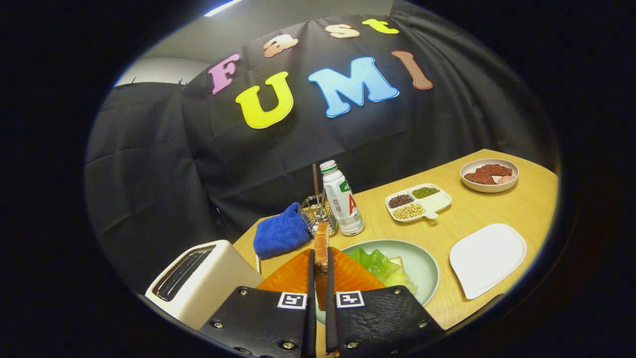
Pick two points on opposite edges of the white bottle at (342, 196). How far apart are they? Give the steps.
Real span ≈ 5.9 cm
Opposite edges: (329, 202), (352, 193)
Span in pixels = √((352 - 329)² + (202 - 193)²) = 25 px
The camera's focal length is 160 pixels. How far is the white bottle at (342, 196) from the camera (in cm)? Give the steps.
Depth = focal length × real span / span in pixels = 160 × 5.9 / 25 = 37.8 cm
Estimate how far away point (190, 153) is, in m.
0.76
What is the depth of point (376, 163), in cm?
67.4
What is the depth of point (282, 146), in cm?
71.7
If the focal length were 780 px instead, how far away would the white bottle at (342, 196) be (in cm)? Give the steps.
Depth = focal length × real span / span in pixels = 780 × 5.9 / 25 = 184.1 cm
